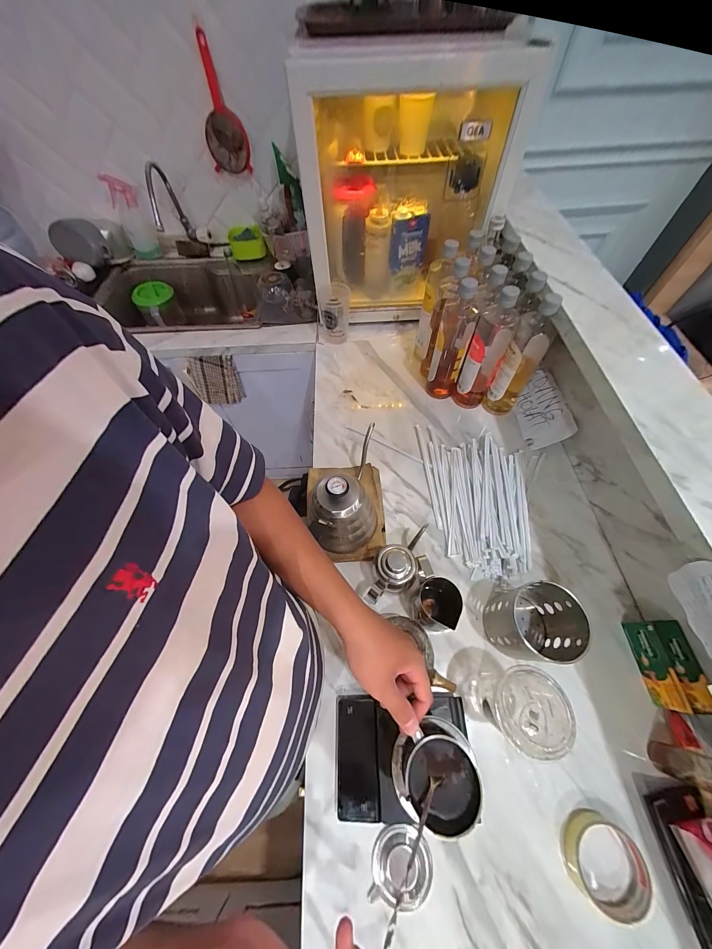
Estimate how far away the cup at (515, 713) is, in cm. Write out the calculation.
Opposite edges: (476, 678), (558, 760)
Physical size ≈ 15.7 cm
Size in pixels = √((558 − 476)² + (760 − 678)²) = 116 px
Focal length ≈ 300 px
Distance = focal length × physical size ÷ size in pixels = 300 × 15.7 ÷ 116 = 40.6 cm
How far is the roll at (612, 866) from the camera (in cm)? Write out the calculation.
Opposite edges: (564, 820), (650, 910)
Physical size ≈ 15.4 cm
Size in pixels = √((650 − 564)² + (910 − 820)²) = 124 px
Distance = focal length × physical size ÷ size in pixels = 300 × 15.4 ÷ 124 = 37.3 cm
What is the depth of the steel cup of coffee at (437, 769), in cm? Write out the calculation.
Opposite edges: (436, 717), (437, 837)
Physical size ≈ 12.7 cm
Size in pixels = √((437 − 436)² + (837 − 717)²) = 120 px
Distance = focal length × physical size ÷ size in pixels = 300 × 12.7 ÷ 120 = 31.8 cm
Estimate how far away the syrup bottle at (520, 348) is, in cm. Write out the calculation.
Opposite edges: (555, 293), (493, 414)
Physical size ≈ 28.8 cm
Size in pixels = √((555 − 493)² + (414 − 293)²) = 136 px
Distance = focal length × physical size ÷ size in pixels = 300 × 28.8 ÷ 136 = 63.5 cm
